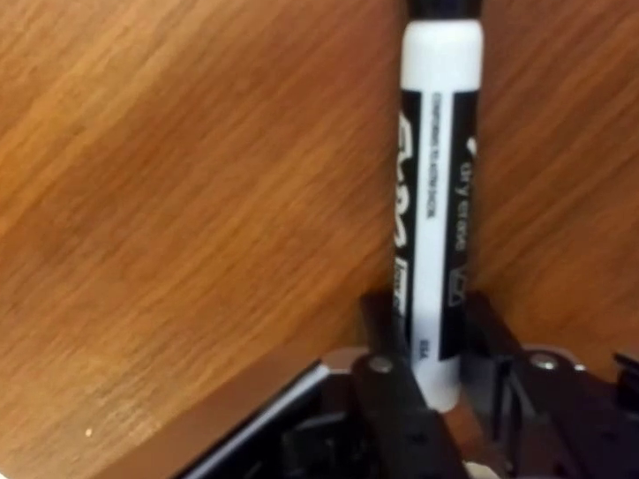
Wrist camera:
(1) the depth at the pen @ (435, 210), in inches? Just the number.
Solution: 5.5
(2) If I'm looking through this camera, how far away is the spot at pixel (232, 4), in inches? Just the number.
Solution: 5.6
(3) Farther one, the spot at pixel (398, 451) or the spot at pixel (132, 257)?
Solution: spot at pixel (132, 257)
